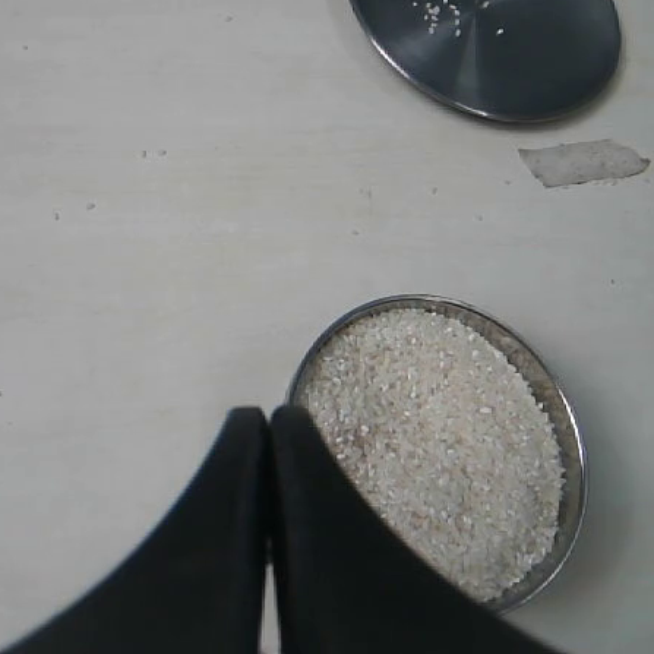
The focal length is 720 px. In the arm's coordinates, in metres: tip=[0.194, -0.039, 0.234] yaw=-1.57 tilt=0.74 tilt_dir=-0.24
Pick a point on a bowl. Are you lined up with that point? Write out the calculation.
Bowl: at (501, 335)
Where the gripper would land, going straight down: (150, 511)
Offset right in the picture ≈ 0.161 m
Offset up in the picture ≈ 0.082 m
Picture right, in the arm's axes = (cos(yaw), sin(yaw)) = (cos(-1.57), sin(-1.57)) = (0.001, -1.000)
Picture up, in the arm's axes = (-sin(yaw), cos(yaw)) = (1.000, 0.001)
Move = offset right × picture right + offset up × picture up = 0.161 × (0.001, -1.000) + 0.082 × (1.000, 0.001) = (0.082, -0.161) m
Goal = tip + move = (0.194, -0.039) + (0.082, -0.161) = (0.276, -0.200) m
Distance to move = √(0.082² + (-0.161)²) = 0.181 m
Lined up (within 0.02 m)? 0.181 ≥ 0.02, so no
